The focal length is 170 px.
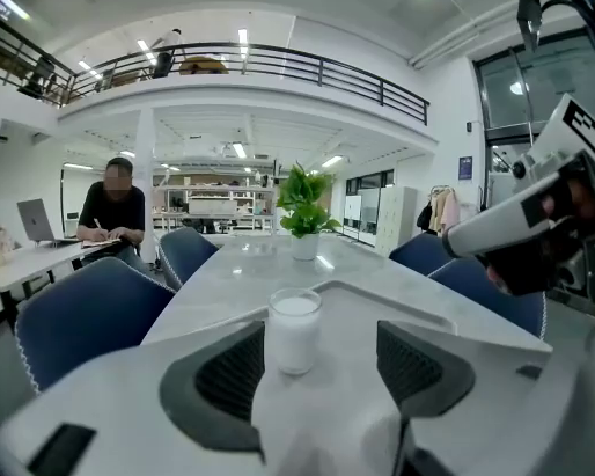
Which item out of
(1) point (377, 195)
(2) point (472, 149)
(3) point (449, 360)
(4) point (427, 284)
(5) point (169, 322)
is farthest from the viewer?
(1) point (377, 195)

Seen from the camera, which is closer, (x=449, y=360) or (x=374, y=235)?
(x=449, y=360)

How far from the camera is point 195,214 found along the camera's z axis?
2380 mm

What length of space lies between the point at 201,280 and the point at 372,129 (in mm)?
3308

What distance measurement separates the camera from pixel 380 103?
104.21 inches

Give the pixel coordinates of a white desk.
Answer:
[38, 256]

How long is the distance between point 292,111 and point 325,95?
1.969ft

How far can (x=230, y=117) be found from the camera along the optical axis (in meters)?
2.960

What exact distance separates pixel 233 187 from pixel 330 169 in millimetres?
3951

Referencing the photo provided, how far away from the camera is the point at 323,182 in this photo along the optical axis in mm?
523

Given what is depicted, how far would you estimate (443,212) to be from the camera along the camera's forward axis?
7.822 feet

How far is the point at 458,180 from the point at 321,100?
9.556 feet

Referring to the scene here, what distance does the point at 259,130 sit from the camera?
3.486 m

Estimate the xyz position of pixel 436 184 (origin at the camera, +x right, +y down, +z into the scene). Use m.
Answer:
(2.919, -1.159, 2.925)

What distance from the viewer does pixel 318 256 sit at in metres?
0.673

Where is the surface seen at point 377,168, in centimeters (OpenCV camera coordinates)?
(237.2, -211.7, 469.1)

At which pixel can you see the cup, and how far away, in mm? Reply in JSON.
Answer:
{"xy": [293, 328], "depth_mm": 153}

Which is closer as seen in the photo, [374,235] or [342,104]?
[342,104]

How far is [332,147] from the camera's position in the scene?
391.6 centimetres
